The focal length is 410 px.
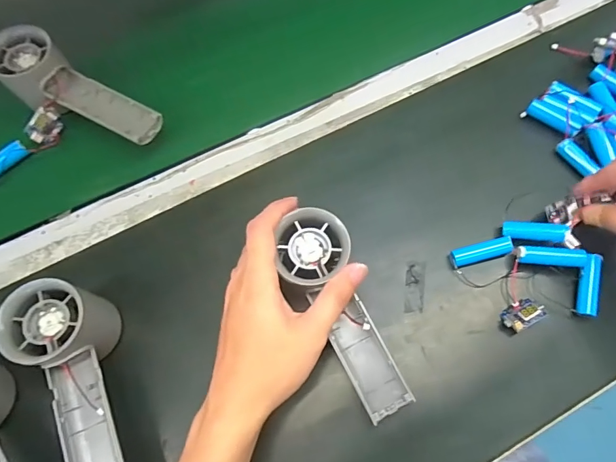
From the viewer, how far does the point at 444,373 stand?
1.005ft

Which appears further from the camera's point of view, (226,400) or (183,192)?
(183,192)

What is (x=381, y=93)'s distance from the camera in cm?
41.3

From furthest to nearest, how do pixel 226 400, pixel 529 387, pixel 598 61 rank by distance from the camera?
pixel 598 61, pixel 529 387, pixel 226 400

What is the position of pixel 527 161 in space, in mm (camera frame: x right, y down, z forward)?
(211, -66, 375)

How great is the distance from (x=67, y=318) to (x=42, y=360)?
1.20 inches

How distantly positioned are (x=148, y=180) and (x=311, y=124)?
6.29 inches

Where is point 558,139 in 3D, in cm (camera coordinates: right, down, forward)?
(23.2, -8.4, 36.1)

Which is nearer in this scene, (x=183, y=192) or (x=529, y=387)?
(x=529, y=387)

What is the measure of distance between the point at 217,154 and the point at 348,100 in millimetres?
137

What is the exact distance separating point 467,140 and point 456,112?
2.9 cm

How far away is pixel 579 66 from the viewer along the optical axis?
1.293ft

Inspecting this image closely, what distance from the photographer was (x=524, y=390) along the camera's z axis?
298 mm

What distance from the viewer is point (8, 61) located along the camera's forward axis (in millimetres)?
407

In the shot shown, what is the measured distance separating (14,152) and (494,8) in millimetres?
663

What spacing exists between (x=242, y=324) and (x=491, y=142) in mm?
290

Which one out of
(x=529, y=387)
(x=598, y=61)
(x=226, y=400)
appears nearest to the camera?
(x=226, y=400)

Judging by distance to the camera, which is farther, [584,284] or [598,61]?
[598,61]

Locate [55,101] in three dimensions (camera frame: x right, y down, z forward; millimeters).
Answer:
(-220, -114, 405)

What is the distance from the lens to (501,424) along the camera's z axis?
0.952 feet

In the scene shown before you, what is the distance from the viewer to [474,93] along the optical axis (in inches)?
15.35

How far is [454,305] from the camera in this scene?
0.323 meters

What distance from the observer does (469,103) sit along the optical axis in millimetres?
391
